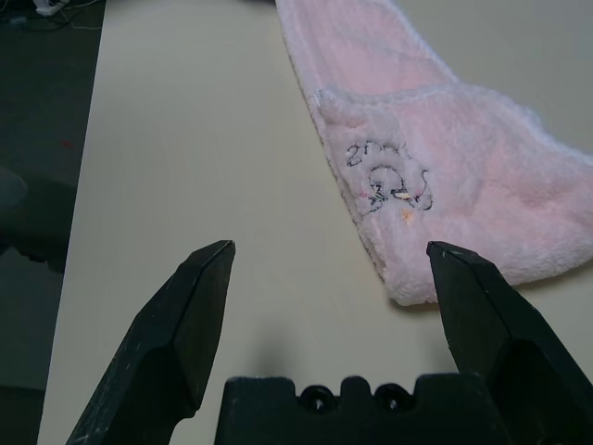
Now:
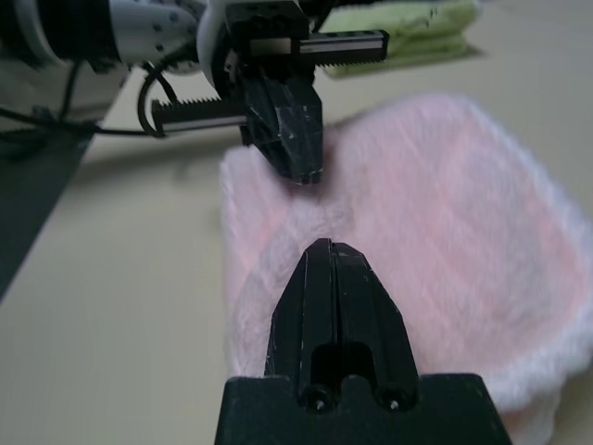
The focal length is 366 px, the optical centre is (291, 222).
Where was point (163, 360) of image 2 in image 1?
[224, 141]
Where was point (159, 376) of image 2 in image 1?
[224, 149]
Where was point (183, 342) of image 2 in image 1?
[235, 133]
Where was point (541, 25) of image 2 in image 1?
out of view
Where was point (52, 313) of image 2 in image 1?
[133, 115]
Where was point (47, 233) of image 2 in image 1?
[102, 65]
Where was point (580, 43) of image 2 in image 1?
out of view
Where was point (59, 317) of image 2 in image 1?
[139, 118]
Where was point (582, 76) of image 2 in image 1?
out of view
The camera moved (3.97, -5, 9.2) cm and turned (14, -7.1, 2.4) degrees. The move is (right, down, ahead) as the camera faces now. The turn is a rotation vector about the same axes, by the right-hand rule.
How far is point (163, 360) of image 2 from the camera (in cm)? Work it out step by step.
Same point in image 1: (224, 141)
Lens distortion: small
Without the rotation = (224, 141) rotated by (-14, 7.1, -2.4) degrees = (270, 234)
Disparity in y = 234 − 360 = -126 px
Pixels from centre = 234 − 222 = 12 px
Depth = (focal length × move down − pixels from centre × move ahead) / disparity = (366 × (-5) − 12 × 9.2) / (-126) = (-1830 − 110.4) / (-126) = -1940.4 / (-126) = 15.4 cm
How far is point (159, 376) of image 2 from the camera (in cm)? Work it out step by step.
Same point in image 1: (224, 149)
Lens distortion: small
Without the rotation = (224, 149) rotated by (-14, 7.1, -2.4) degrees = (270, 242)
Disparity in y = 242 − 376 = -134 px
Pixels from centre = 242 − 222 = 20 px
Depth = (focal length × move down − pixels from centre × move ahead) / disparity = (366 × (-5) − 20 × 9.2) / (-134) = (-1830 − 184) / (-134) = -2014 / (-134) = 15.0 cm
